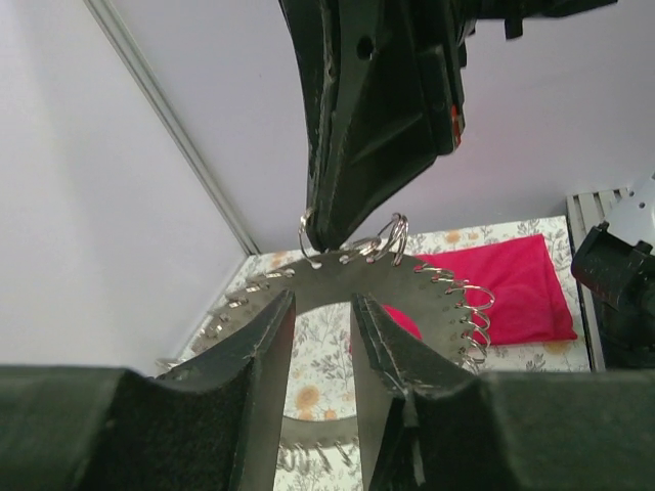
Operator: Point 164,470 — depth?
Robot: 4.1 cm
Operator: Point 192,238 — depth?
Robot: 90.7 cm
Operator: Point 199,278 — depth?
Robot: 91.1 cm
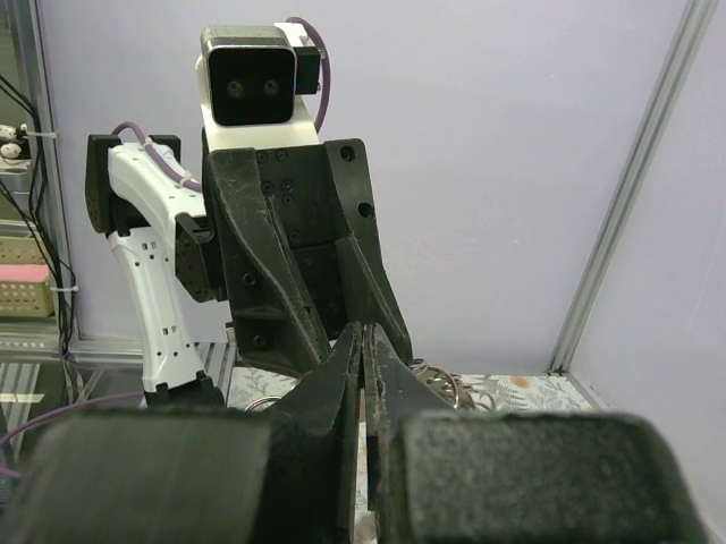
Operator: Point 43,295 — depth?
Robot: 84.0 cm
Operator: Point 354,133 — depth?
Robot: 75.3 cm
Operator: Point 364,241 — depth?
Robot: 19.9 cm
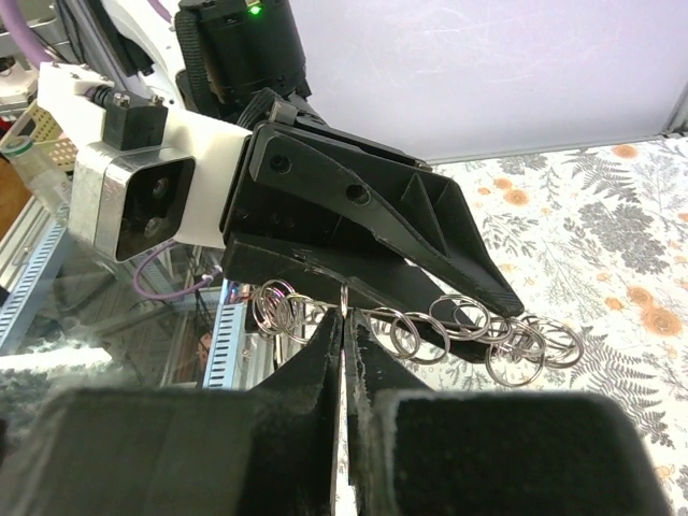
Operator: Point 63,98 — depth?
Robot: 15.0 cm
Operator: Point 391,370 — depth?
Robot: 9.1 cm
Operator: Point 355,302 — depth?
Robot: 18.8 cm
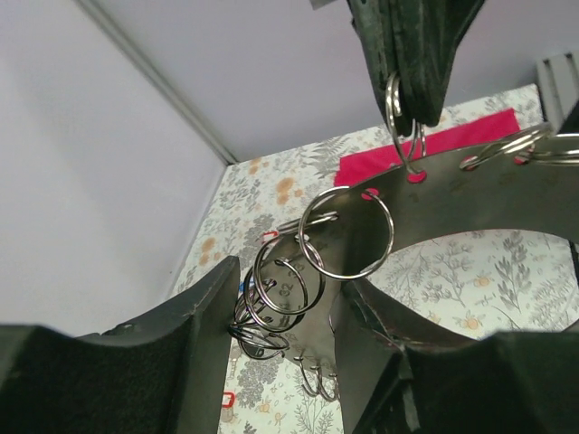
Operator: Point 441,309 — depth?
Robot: 45.1 cm
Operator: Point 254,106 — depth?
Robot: 84.0 cm
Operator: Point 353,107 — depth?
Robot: 77.7 cm
